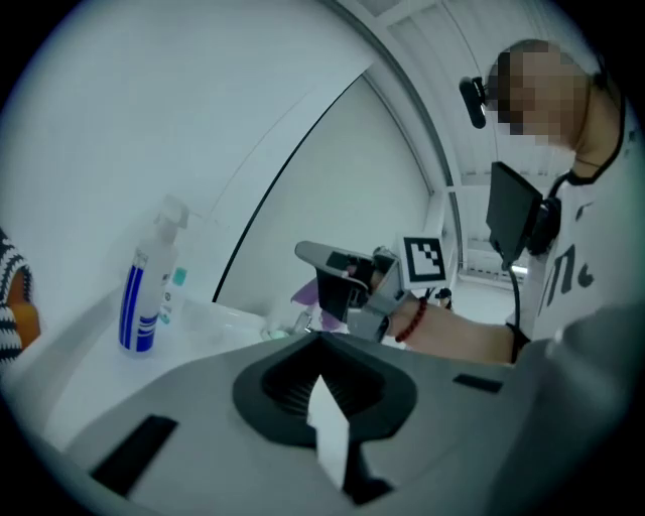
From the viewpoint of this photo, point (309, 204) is 664 millimeters away.
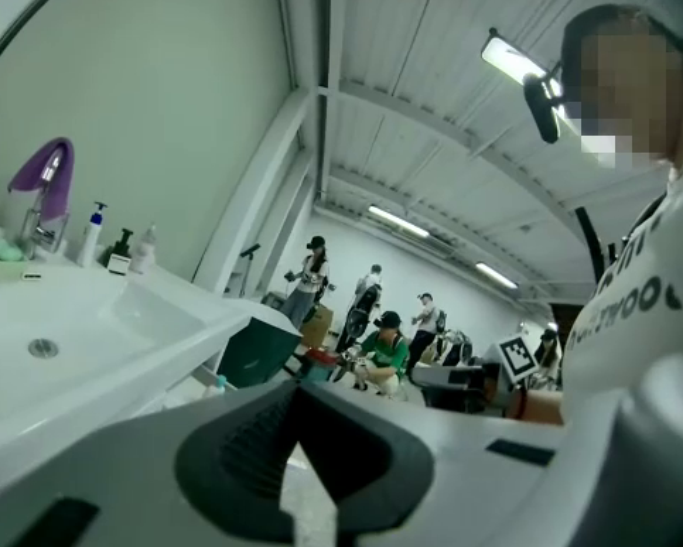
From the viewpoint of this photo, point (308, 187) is 3310 millimeters away.
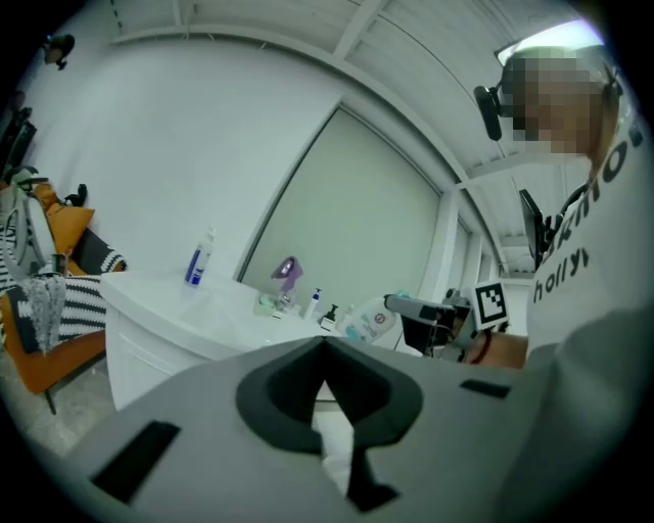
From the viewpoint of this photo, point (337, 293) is 1108 millimeters away.
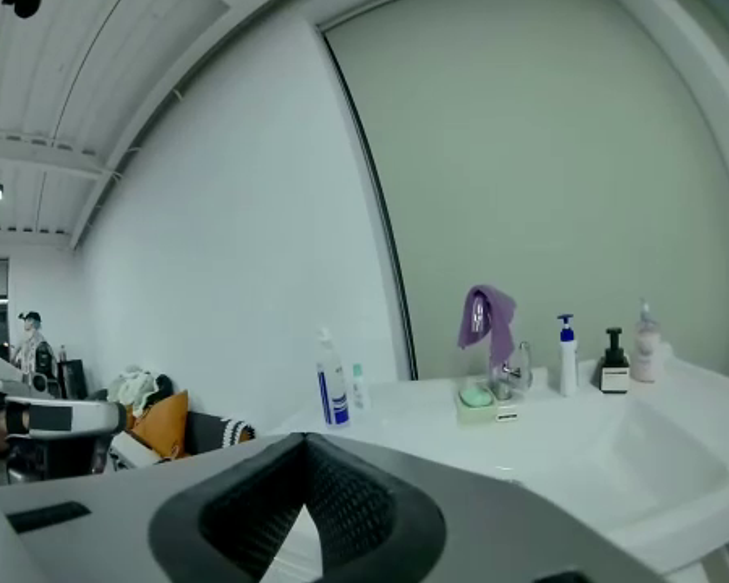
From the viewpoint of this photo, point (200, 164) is 1024 millimeters away.
